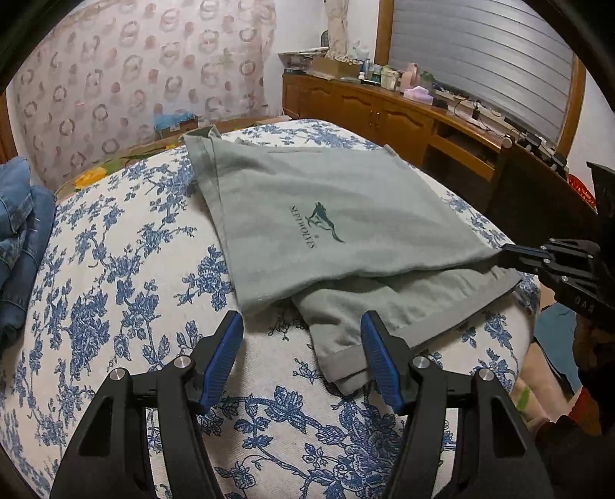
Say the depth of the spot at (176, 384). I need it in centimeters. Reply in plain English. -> From the lens, the spot at (176, 384) is about 6.2 centimeters away.
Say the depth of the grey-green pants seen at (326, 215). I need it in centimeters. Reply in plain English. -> From the lens, the grey-green pants seen at (326, 215) is about 17.0 centimeters away.
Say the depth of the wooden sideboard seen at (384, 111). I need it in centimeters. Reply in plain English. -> From the lens, the wooden sideboard seen at (384, 111) is about 113.6 centimeters away.
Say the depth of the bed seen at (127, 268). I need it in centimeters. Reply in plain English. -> From the lens, the bed seen at (127, 268) is about 15.1 centimeters away.
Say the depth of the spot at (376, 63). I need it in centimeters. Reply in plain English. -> From the lens, the spot at (376, 63) is about 129.9 centimeters away.
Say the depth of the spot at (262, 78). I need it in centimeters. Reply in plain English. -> From the lens, the spot at (262, 78) is about 158.0 centimeters away.
